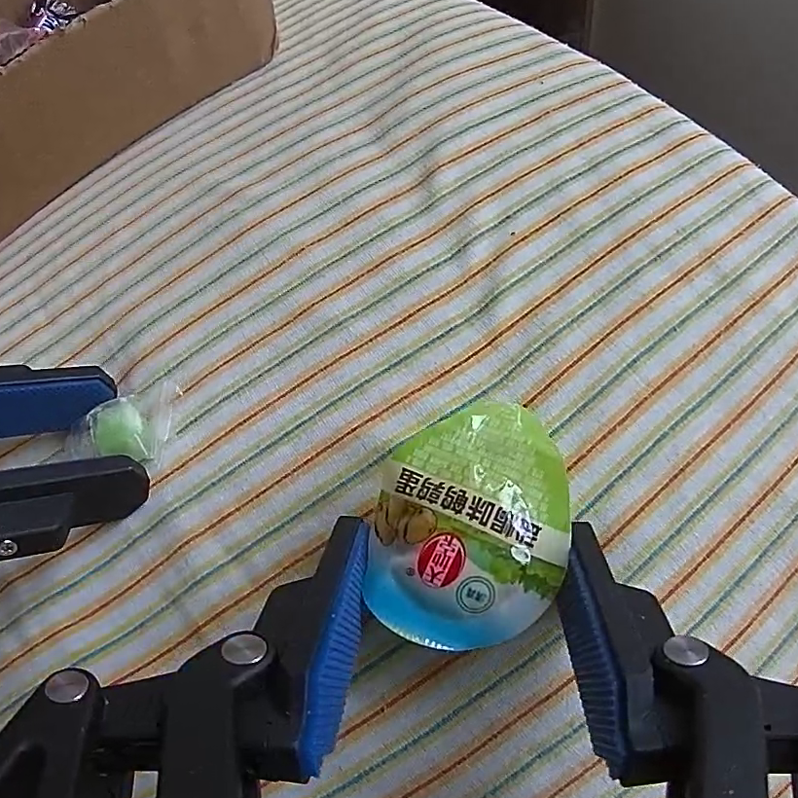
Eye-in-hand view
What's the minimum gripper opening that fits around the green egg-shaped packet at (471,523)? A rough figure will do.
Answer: 4 centimetres.
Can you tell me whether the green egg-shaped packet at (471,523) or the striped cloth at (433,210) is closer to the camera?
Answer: The green egg-shaped packet.
